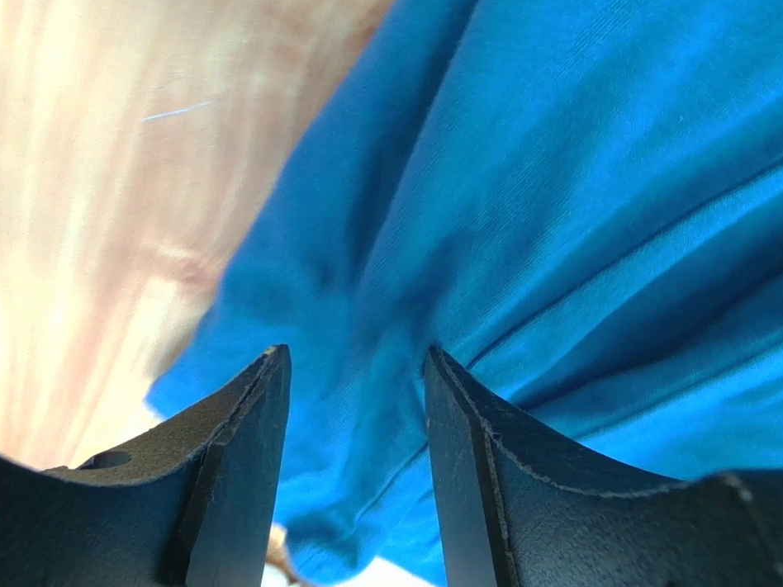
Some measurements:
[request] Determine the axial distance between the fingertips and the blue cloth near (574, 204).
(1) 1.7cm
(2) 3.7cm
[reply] (1) 1.7cm
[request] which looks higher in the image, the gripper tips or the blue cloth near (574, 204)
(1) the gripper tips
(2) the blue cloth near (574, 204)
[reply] (2) the blue cloth near (574, 204)
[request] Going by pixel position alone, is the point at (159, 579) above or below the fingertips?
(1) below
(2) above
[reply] (1) below
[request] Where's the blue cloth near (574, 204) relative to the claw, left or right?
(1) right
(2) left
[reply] (1) right
